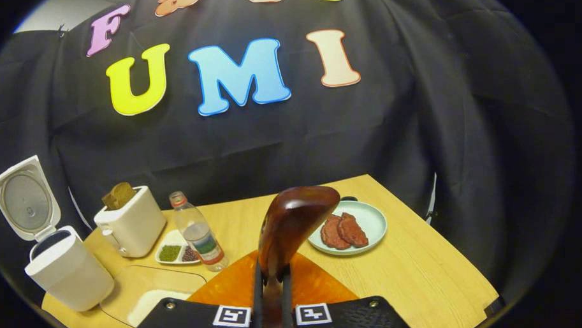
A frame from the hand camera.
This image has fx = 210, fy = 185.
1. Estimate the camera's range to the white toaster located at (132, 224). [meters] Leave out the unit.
0.420
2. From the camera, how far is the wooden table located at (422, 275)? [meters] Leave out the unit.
0.281
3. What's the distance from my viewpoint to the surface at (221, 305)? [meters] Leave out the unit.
0.065
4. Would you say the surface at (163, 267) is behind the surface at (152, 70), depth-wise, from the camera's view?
no
